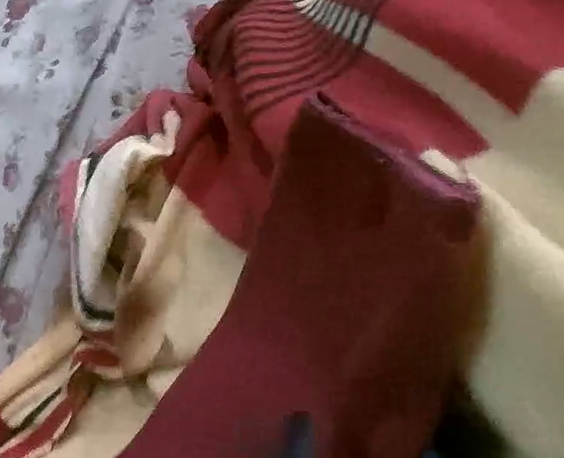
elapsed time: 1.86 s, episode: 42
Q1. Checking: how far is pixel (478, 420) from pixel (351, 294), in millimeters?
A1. 43 millimetres.

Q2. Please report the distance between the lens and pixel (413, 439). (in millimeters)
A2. 94 millimetres.

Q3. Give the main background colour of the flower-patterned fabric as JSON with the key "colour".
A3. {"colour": "pale grey"}

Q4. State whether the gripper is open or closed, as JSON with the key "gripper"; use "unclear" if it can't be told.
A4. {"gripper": "unclear"}

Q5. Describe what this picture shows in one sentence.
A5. A piece of dark red fabric is in front of a crumpled red, cream and black striped cloth, which lies on a pale floral-patterned fabric.

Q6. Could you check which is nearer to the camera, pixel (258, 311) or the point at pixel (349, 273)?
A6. The point at pixel (349, 273).

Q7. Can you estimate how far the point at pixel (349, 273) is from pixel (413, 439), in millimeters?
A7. 43 millimetres.

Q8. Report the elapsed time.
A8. 1.86 s

